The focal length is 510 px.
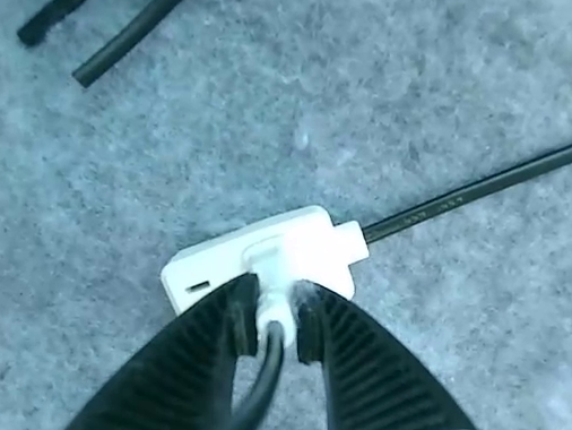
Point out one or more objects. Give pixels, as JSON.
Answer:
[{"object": "black cable", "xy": [504, 173]}, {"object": "white outlet socket", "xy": [223, 263]}, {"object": "white two-prong plug", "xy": [276, 269]}]

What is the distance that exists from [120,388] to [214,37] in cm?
7.0

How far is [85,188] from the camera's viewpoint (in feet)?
0.399

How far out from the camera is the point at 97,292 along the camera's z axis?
132mm

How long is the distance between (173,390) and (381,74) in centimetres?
7.5

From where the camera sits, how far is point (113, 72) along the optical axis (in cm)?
11.1

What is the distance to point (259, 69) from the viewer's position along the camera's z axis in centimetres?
10.9

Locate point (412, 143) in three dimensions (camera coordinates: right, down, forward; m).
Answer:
(0.028, -0.016, 0.113)

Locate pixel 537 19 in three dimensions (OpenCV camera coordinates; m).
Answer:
(0.052, -0.040, 0.102)

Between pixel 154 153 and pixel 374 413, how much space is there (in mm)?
72

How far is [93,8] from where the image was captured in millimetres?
107

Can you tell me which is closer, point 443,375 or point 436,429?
point 436,429

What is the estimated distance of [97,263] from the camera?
0.129 meters

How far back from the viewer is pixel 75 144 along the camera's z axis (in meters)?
0.118

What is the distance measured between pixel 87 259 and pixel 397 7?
0.304 feet

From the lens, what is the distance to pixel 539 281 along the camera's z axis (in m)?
0.124
